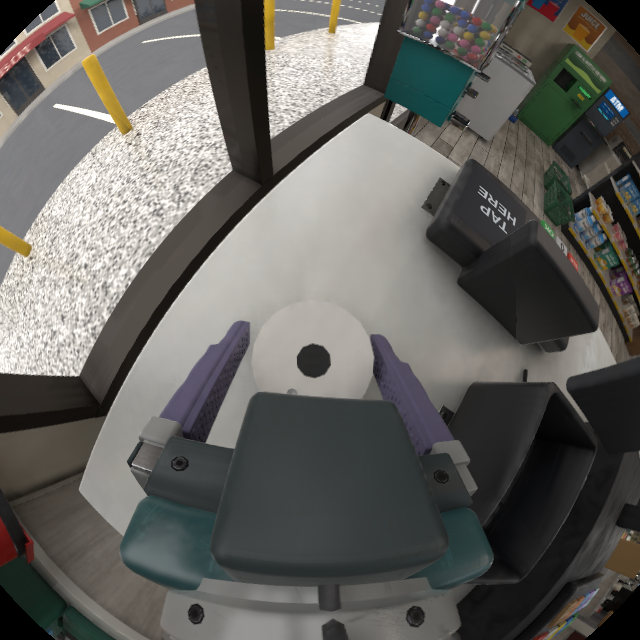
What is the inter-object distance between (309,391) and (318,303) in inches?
1.82

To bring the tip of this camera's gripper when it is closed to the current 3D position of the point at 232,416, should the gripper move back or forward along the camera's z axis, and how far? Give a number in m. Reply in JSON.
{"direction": "forward", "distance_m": 0.021}

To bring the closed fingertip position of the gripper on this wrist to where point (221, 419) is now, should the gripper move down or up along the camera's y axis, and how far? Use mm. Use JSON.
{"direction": "down", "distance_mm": 71}

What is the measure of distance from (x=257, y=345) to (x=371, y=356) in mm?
60

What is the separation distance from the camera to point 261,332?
0.127 metres

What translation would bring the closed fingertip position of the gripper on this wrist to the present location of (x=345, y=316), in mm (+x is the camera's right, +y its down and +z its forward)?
(21, -15, -36)

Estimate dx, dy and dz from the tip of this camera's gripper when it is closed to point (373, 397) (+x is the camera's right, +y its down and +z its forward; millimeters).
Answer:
(52, 53, 34)

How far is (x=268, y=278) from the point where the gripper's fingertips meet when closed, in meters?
0.077

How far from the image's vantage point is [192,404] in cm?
8.1

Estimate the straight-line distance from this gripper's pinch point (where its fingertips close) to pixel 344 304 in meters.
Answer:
0.061

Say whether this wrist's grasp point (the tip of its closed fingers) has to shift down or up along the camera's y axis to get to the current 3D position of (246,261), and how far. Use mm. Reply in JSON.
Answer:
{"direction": "up", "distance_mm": 65}

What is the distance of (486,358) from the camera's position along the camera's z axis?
8.63 inches

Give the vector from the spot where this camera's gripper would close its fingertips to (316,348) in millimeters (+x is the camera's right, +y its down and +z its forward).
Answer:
(5, 2, -40)

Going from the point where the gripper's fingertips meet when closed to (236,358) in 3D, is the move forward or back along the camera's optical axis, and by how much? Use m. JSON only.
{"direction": "back", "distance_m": 0.039}

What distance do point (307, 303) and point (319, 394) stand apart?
0.048m

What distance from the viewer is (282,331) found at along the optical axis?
0.420ft

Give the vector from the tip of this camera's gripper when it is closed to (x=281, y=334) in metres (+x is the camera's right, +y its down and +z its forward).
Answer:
(-0.013, -0.005, -0.040)

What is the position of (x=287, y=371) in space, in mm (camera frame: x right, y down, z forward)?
(-16, 26, 124)

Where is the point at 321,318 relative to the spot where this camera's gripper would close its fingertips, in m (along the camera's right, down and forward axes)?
(0.008, -0.014, -0.037)

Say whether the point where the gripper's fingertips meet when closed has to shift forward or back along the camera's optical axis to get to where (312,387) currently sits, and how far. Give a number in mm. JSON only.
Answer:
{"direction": "back", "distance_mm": 44}
